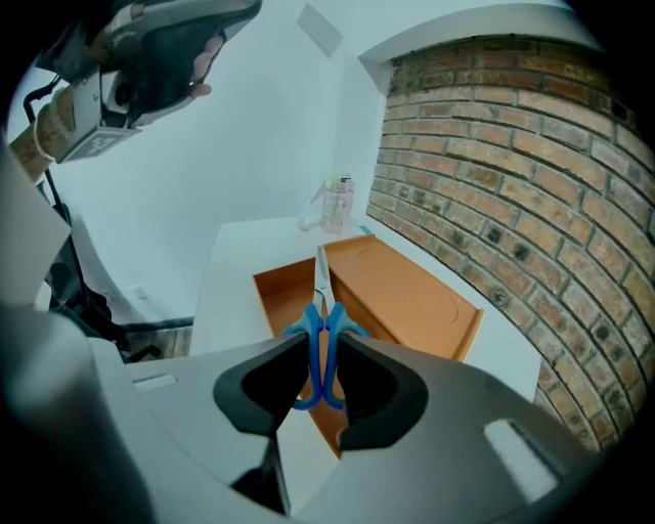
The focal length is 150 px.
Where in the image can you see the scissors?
(319, 282)

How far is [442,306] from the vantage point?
6.98 inches

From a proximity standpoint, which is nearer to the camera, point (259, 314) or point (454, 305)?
point (454, 305)

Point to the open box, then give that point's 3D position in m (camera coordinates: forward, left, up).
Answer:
(409,291), at (0.203, -0.119, -0.046)

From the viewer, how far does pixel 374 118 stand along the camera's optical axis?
472mm

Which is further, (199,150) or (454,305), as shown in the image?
(199,150)

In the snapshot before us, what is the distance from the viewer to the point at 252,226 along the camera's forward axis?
18.60 inches

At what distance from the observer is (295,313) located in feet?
0.752

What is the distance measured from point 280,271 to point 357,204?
1.819ft

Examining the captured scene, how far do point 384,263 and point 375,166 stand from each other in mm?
541

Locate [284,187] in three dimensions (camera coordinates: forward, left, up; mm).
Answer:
(547, 164, 272)

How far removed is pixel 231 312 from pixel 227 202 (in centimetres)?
46.0

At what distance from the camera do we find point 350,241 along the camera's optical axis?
0.931 ft

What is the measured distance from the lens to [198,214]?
46.9 centimetres

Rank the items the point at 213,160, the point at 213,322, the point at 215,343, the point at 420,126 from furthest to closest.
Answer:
the point at 213,160, the point at 420,126, the point at 213,322, the point at 215,343

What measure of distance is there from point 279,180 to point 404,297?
0.558 m

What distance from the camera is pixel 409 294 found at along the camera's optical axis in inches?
7.81

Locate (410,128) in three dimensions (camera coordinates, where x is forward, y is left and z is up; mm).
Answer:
(392, -286, 445)

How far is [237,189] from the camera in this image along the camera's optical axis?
489 mm
